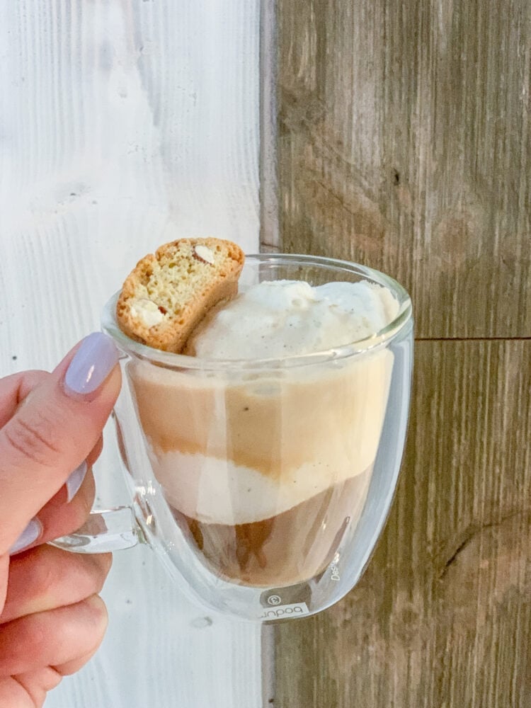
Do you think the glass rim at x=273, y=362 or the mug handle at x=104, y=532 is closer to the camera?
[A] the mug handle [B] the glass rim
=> [B] the glass rim
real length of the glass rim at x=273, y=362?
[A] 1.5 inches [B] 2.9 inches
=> [B] 2.9 inches
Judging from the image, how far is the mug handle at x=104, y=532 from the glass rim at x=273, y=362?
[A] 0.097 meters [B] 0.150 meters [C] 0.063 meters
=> [A] 0.097 meters
